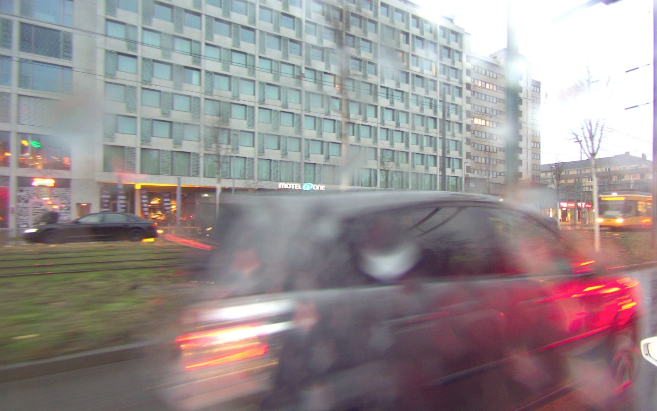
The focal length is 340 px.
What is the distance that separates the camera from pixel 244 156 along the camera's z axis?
37.6 metres

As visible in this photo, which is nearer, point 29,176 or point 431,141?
point 29,176

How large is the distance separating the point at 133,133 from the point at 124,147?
60.2 inches

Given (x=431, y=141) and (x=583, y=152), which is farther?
(x=431, y=141)

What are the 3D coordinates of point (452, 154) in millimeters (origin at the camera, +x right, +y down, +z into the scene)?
(19453, -8156, 54145)

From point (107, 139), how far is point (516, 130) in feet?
112

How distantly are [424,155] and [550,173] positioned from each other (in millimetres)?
20971

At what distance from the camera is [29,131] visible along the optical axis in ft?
98.6

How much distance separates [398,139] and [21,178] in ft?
139

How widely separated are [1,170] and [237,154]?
19.9m

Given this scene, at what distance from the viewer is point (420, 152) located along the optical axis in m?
51.0

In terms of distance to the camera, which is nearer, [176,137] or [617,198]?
[617,198]

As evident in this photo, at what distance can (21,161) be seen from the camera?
98.1ft

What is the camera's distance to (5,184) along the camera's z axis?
29.2 meters

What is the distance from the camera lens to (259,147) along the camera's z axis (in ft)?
127

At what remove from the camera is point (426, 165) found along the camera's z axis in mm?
51334

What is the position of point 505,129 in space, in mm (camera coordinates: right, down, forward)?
(4534, -1940, 8726)

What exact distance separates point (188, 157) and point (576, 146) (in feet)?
108

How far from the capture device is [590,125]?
36.9ft

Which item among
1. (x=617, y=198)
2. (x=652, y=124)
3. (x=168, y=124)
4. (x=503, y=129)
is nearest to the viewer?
(x=503, y=129)

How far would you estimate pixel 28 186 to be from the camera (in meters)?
29.9

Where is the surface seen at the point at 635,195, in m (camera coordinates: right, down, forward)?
(25.86, -0.99, 28.57)

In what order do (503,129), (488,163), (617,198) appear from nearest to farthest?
(503,129) → (488,163) → (617,198)
